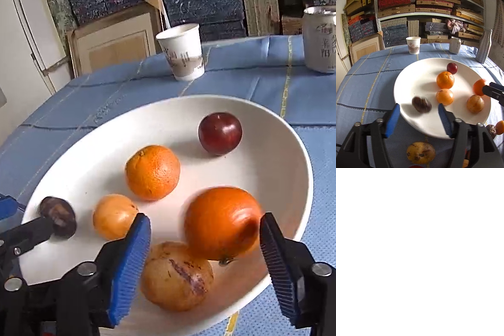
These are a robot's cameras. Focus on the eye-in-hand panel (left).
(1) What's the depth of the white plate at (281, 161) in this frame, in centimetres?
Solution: 19.0 centimetres.
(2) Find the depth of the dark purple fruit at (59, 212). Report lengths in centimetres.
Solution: 20.7 centimetres.
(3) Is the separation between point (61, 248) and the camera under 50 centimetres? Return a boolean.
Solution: True
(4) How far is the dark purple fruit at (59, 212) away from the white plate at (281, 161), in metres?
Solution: 0.186 metres.
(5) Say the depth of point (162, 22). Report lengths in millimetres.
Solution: 1145 millimetres.
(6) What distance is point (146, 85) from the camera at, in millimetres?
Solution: 457 millimetres.
